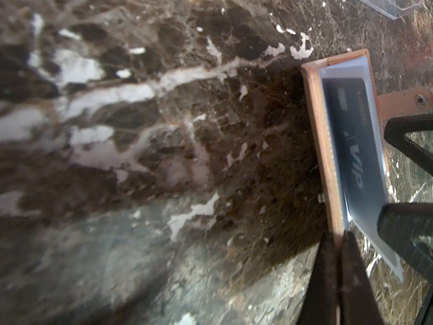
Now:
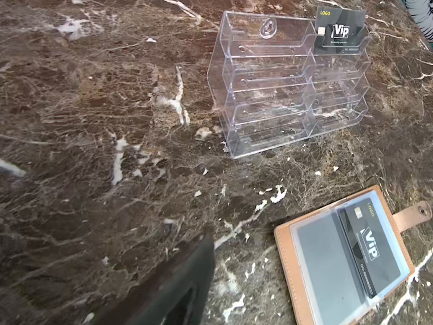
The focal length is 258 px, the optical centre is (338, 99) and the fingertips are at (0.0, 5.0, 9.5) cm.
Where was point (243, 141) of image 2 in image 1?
out of view
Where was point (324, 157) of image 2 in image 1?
[359, 36]
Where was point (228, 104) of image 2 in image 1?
out of view
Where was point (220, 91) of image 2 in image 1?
out of view
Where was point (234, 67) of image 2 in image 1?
out of view
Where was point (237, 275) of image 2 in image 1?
[213, 153]
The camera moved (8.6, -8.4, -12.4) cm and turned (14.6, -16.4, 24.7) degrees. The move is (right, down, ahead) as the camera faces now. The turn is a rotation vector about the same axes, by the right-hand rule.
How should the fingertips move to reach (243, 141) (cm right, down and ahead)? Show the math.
Match in image 1: out of view, so can't triangulate
Depth by eye ≈ 28.8 cm
Right of the camera ≈ -10.6 cm
Down from the camera ≈ 4.4 cm
From the fingertips = (right, down, depth) − fingertips = (-10.6, 4.4, 28.8) − (0.0, 5.0, 9.5) = (-10.6, -0.6, 19.3) cm
Between the fingers? no
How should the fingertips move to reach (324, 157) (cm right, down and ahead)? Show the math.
Match in image 1: (359, 36)
Lens distortion: small
With the camera's turn undone = (359, 36) rotated by (-14.6, 16.4, -24.7) degrees = (418, 81)
Parallax in x = 418 − 324 = 94 px
Pixels from centre = 418 − 338 = 80 px
Depth = (focal length × move right − pixels from centre × move ahead) / parallax = (258 × 8.6 − 80 × (-12.4)) / 94 = (2218.8 − (-992)) / 94 = 3210.8 / 94 = 34.2 cm
Right of the camera ≈ -1.8 cm
Down from the camera ≈ 7.2 cm
From the fingertips = (right, down, depth) − fingertips = (-1.8, 7.2, 34.2) − (0.0, 5.0, 9.5) = (-1.8, 2.2, 24.7) cm
Between the fingers? no
